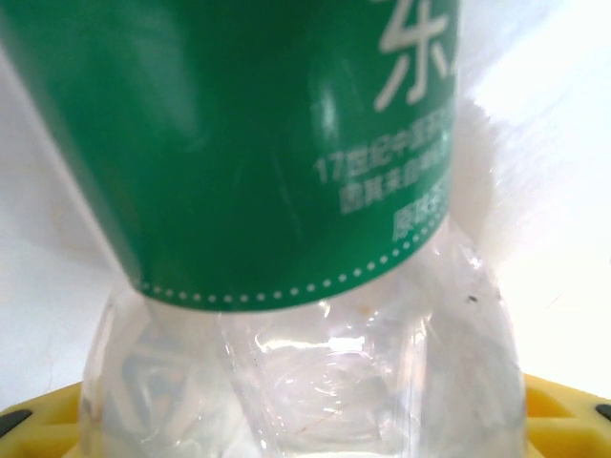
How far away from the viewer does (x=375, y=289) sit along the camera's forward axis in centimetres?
10.3

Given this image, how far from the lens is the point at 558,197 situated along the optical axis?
0.265 feet

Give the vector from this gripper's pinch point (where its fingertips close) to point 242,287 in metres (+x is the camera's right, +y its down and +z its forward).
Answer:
(-0.019, -0.019, 0.009)

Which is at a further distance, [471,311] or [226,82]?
[471,311]

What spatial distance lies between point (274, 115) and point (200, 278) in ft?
0.165

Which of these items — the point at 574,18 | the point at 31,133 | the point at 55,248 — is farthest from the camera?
the point at 55,248

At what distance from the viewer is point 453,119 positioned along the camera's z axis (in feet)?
0.249

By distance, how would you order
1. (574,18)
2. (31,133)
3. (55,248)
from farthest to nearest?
1. (55,248)
2. (31,133)
3. (574,18)

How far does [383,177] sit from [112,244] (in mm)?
74

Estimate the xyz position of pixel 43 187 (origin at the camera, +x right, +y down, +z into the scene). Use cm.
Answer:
(-6.6, -1.0, 9.4)

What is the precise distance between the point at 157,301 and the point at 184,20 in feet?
0.253

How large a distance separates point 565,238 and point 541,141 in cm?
2.7

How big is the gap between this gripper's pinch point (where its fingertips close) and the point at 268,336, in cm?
2.7

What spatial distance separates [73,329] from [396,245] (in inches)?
4.35

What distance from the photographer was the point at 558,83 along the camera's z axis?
6.8 cm

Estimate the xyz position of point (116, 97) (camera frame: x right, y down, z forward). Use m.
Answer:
(-0.039, -0.027, 0.077)

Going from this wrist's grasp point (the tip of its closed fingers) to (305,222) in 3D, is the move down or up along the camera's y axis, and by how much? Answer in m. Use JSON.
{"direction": "up", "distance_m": 0.036}

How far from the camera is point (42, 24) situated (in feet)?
0.232

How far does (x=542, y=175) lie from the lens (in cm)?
7.8

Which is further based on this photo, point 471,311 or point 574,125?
point 471,311

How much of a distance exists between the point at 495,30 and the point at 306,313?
0.082 meters

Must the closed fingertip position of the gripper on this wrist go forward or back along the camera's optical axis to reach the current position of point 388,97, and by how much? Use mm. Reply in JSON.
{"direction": "back", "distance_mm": 20}

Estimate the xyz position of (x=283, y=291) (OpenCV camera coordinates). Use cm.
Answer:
(-0.6, 1.7, 10.3)

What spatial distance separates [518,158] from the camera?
0.077m

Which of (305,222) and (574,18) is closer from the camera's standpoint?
(574,18)

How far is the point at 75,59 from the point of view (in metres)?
0.074

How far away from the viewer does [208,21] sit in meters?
0.067
